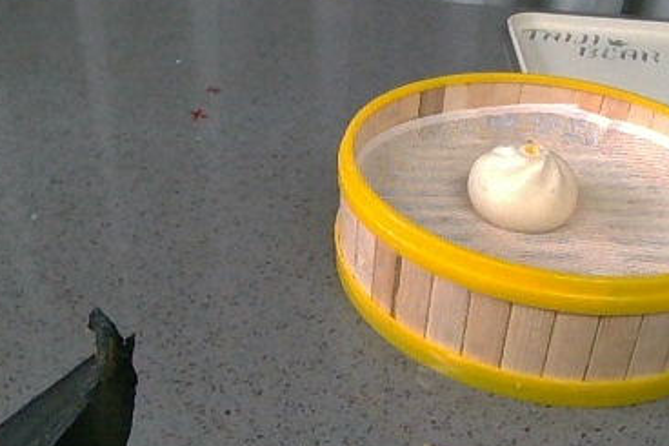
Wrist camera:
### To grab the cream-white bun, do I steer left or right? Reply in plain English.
The cream-white bun? right.

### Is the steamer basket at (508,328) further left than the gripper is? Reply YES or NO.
NO

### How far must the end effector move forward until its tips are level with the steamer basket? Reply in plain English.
Approx. 158 mm.

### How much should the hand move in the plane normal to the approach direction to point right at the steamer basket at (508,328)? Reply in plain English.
Move the gripper 50 mm right and 119 mm down.

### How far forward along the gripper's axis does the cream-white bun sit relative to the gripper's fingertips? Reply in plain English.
248 mm forward.

